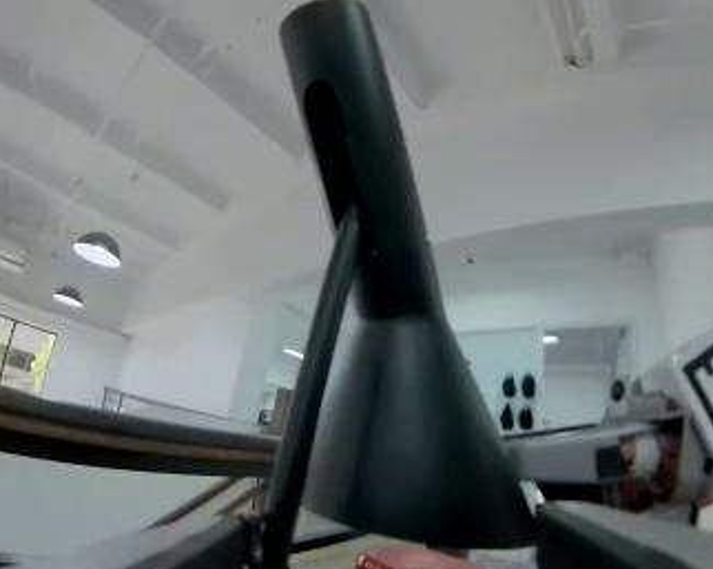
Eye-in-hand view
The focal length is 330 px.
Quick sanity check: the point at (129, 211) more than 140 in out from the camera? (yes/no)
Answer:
yes
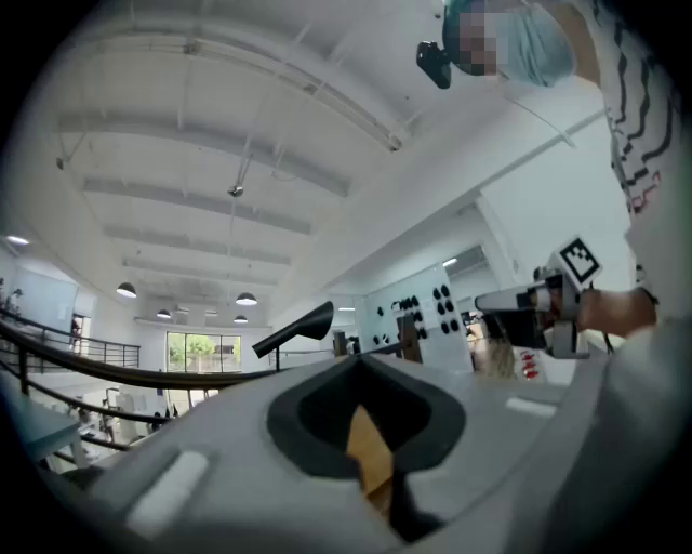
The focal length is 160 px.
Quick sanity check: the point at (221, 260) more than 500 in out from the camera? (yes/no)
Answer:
no
